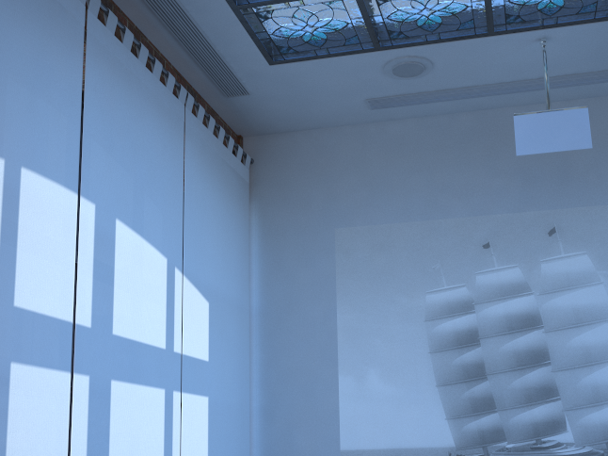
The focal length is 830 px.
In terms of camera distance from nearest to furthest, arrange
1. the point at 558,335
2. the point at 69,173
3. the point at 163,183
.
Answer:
the point at 69,173 → the point at 163,183 → the point at 558,335

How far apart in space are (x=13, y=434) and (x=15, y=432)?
16 millimetres

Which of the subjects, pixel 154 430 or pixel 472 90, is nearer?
pixel 154 430

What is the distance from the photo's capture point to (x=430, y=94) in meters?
6.54

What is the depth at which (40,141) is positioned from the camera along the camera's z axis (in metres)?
4.08

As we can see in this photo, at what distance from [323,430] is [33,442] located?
3144mm

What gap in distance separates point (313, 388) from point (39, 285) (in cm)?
315

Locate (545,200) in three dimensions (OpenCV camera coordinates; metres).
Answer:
(1.90, -0.22, 6.52)

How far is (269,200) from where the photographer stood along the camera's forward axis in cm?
715

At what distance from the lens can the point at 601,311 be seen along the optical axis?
20.3 feet

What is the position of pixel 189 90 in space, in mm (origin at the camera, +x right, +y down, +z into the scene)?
(-846, -1011, 6325)

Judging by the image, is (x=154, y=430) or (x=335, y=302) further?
(x=335, y=302)

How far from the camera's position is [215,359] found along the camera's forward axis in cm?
601

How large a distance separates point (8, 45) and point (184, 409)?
2551 millimetres

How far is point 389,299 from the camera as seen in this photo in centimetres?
665

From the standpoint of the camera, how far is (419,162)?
6879 millimetres

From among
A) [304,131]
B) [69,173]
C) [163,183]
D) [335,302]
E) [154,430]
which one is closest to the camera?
[69,173]

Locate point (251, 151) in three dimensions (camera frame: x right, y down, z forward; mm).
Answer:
(-449, -659, 7309)

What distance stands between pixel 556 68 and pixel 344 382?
2.87 meters

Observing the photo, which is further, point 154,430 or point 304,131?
point 304,131

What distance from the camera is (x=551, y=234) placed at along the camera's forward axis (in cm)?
645

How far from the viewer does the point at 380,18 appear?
5.48 metres

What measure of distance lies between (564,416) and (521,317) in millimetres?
805
